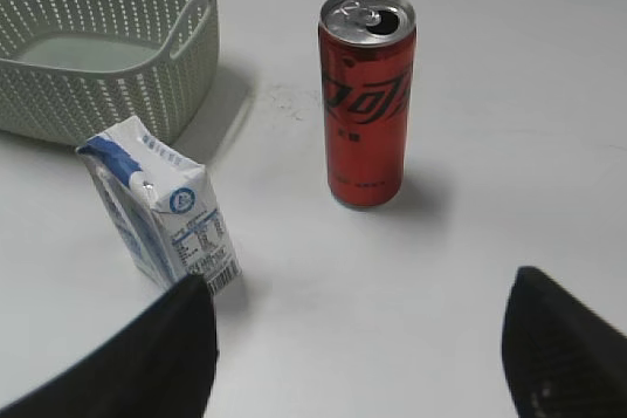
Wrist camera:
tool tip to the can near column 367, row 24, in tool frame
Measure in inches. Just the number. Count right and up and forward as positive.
[0.3, 1.2, 8.9]
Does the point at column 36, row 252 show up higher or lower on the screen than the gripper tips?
higher
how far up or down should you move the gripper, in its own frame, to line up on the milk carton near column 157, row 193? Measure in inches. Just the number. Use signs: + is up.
-1.6
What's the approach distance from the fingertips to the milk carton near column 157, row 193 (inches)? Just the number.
6.4
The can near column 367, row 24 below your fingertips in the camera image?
no
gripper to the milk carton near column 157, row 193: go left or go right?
left
